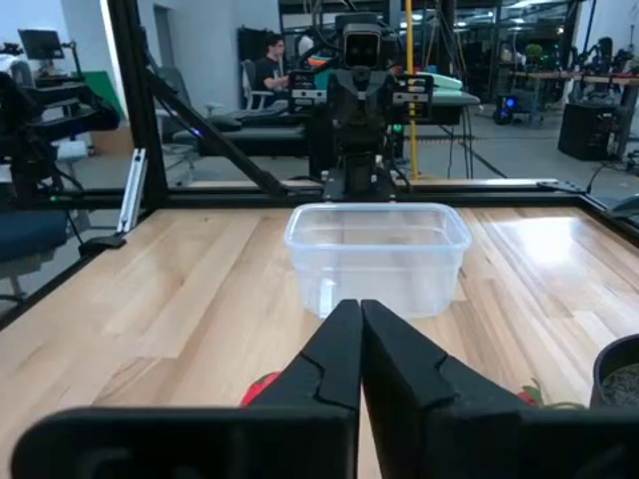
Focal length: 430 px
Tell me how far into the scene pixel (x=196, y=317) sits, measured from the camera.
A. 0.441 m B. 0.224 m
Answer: A.
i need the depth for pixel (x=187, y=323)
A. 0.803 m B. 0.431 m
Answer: B.
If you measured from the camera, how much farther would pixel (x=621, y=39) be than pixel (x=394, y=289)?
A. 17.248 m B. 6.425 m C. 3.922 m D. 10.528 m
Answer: C.
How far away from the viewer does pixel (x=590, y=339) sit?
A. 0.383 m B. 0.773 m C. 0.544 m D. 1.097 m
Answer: A.
